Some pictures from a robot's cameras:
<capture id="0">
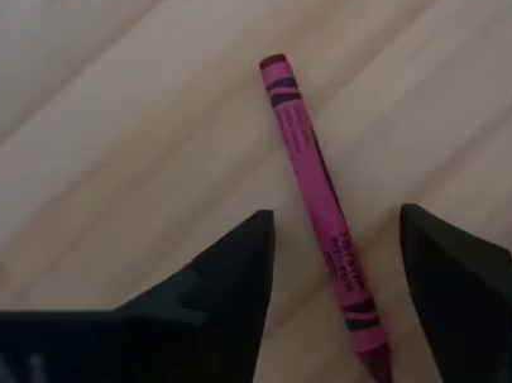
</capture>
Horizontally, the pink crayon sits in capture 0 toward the right.
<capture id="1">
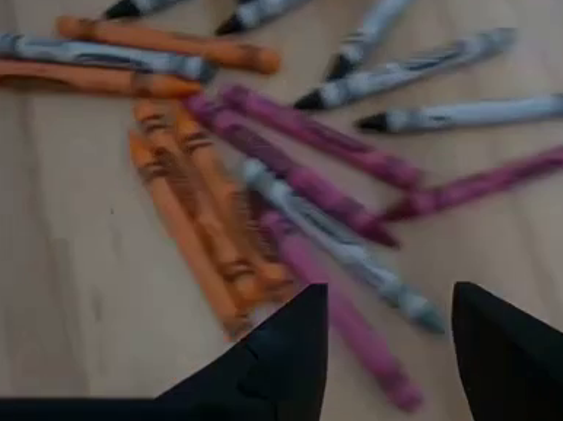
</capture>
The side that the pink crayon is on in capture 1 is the right.
